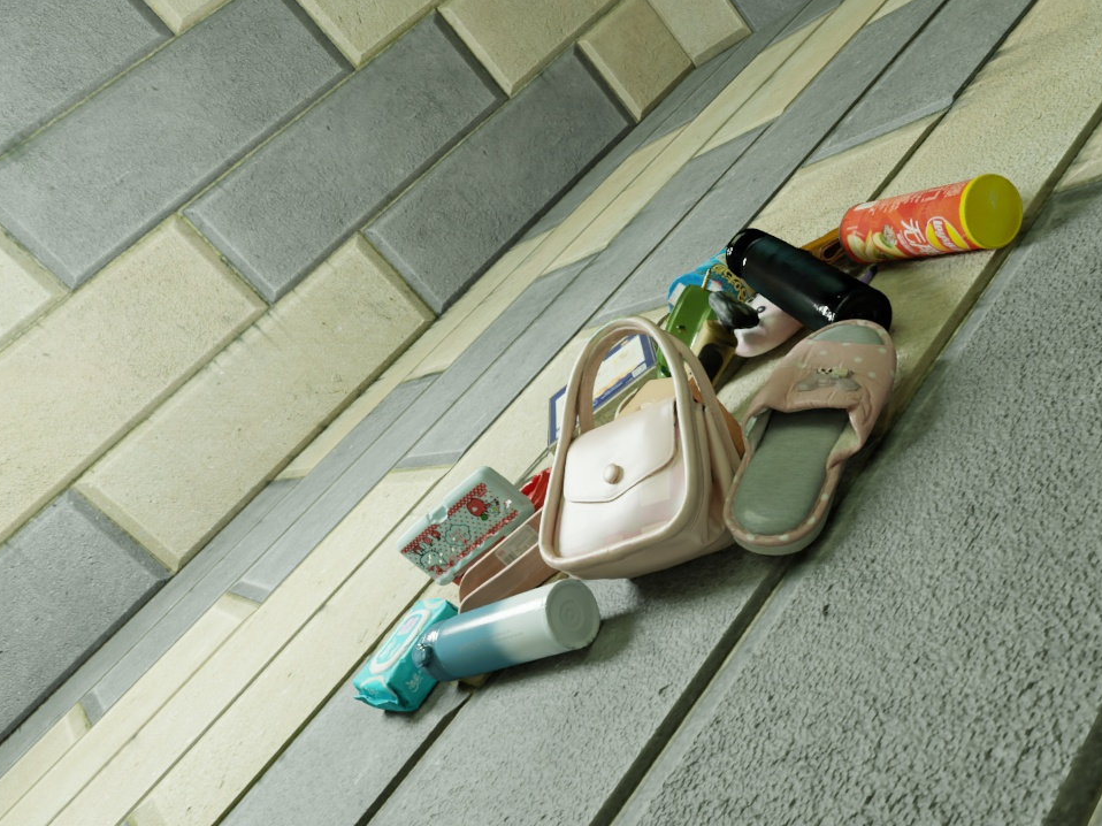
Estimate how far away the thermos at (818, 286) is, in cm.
110.8
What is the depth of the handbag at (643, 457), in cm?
95.2
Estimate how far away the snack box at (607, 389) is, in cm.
139.9
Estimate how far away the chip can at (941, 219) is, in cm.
109.1
